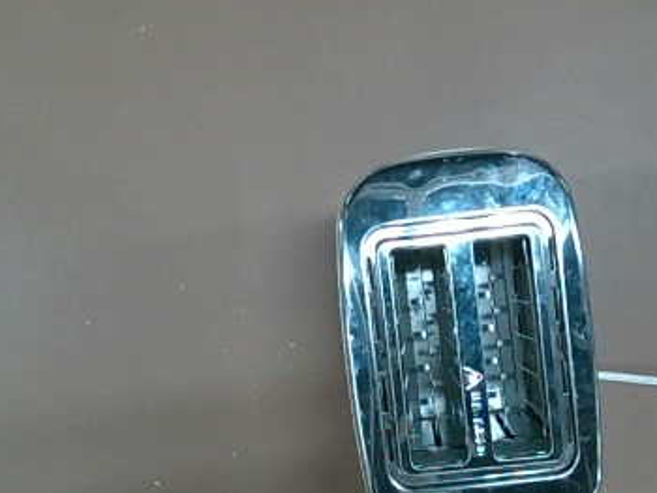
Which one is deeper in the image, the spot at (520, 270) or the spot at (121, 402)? The spot at (121, 402)
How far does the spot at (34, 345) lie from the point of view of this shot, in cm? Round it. 66 cm
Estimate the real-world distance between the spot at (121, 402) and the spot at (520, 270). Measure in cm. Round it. 37 cm
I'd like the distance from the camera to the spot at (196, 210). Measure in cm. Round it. 65 cm
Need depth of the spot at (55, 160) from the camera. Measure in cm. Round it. 66 cm
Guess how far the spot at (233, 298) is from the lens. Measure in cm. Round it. 64 cm
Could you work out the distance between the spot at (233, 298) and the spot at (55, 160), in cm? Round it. 20 cm
